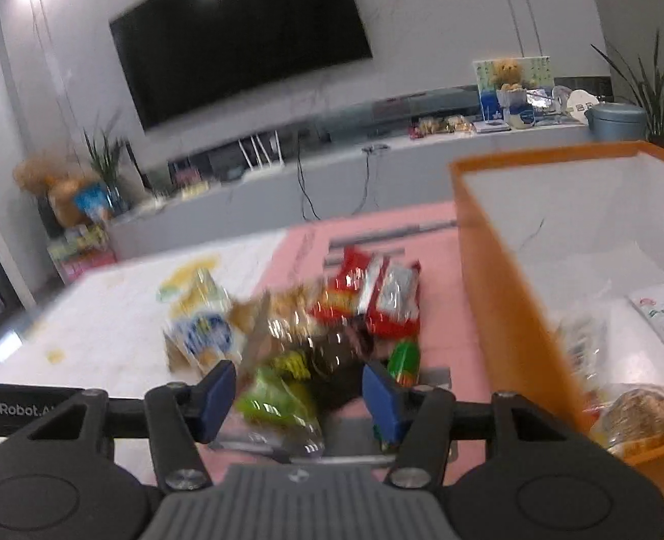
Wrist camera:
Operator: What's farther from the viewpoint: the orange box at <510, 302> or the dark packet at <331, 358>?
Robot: The dark packet.
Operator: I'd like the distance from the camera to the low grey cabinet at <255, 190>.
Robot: Approx. 1585 mm.
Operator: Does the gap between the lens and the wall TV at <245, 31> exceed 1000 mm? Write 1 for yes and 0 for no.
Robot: 1
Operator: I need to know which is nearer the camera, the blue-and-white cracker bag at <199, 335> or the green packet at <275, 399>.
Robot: The green packet.
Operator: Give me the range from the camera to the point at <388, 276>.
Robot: Approx. 323 mm.
